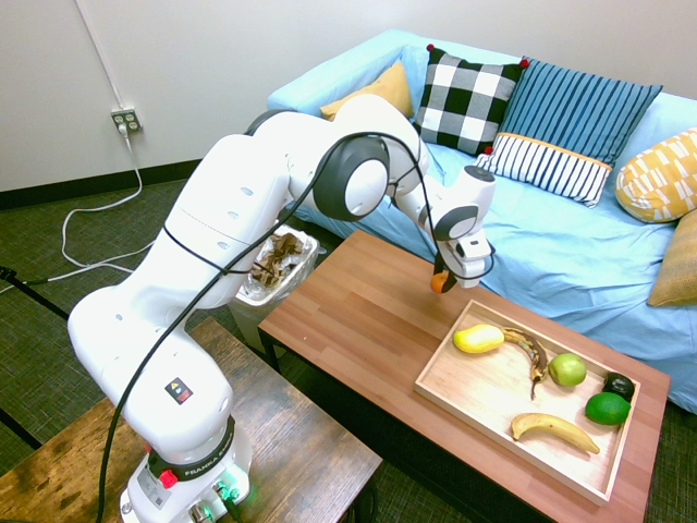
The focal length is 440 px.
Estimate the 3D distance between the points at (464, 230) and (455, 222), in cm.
4.3
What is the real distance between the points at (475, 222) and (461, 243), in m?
0.074
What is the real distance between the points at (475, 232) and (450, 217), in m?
0.137
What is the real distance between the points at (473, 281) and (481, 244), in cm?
8.9
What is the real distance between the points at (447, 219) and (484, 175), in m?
0.122
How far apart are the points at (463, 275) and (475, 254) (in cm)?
6.9
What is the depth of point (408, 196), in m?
0.686
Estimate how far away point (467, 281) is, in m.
0.987
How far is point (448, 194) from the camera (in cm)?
87.4
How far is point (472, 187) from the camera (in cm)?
87.0
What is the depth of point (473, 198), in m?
0.873
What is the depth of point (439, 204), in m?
0.866
